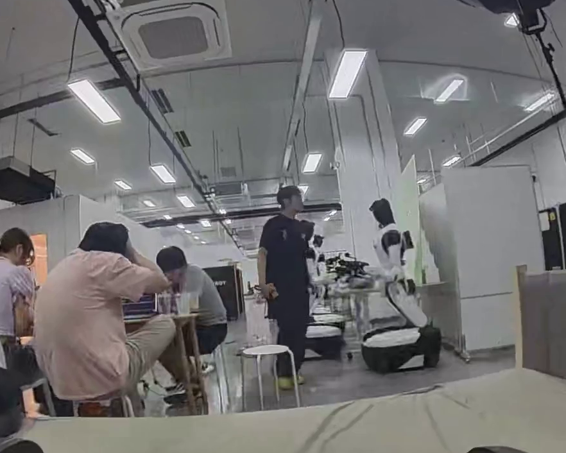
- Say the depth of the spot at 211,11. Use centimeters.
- Estimated at 279 centimeters.
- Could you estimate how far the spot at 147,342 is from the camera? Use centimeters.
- Maybe 150 centimeters.
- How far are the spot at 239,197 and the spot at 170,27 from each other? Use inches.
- Looks like 192 inches.
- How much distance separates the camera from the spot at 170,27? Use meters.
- It's roughly 2.87 meters from the lens.
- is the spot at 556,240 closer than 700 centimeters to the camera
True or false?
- True.
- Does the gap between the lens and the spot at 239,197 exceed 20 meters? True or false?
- False.
